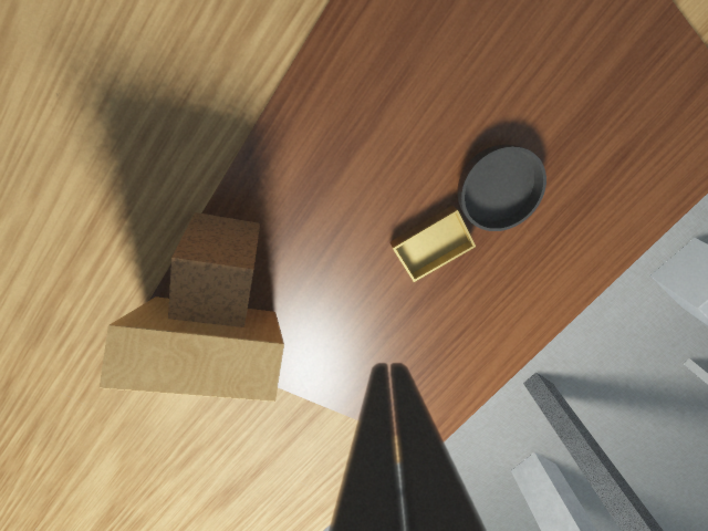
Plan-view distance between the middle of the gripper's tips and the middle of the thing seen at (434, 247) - 14.2 cm
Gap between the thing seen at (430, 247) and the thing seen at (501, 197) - 0.4 cm
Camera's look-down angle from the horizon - 60 deg
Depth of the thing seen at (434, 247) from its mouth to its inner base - 1.2 cm
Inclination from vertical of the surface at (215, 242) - 0 deg
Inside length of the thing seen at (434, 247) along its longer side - 6.4 cm
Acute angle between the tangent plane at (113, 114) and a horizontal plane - 0 deg
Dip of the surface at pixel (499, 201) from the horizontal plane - 0 deg
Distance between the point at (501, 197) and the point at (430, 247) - 8.0 cm
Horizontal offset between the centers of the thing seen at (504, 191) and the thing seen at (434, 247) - 7.9 cm
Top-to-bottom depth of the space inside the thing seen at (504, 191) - 1.4 cm
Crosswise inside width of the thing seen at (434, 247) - 4.1 cm
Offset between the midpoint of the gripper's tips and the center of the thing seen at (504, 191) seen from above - 16.7 cm
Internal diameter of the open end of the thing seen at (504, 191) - 7.3 cm
